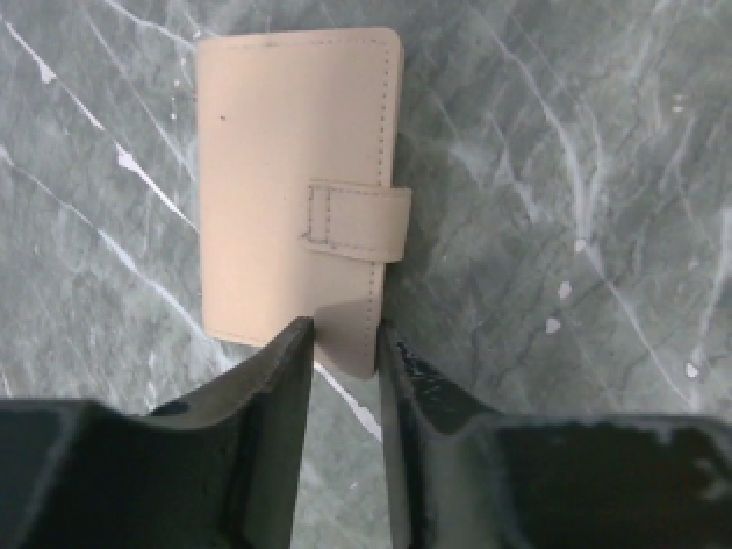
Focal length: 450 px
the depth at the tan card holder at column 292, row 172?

14.3 centimeters.

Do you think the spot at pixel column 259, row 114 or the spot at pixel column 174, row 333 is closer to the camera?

The spot at pixel column 259, row 114.

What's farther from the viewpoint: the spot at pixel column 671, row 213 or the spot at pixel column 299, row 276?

The spot at pixel column 299, row 276.

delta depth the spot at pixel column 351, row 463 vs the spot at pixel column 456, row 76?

3.1 centimeters.

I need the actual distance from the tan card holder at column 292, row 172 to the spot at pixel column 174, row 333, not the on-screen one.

10.4 centimeters.

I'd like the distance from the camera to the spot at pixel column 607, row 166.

12.0 centimeters.

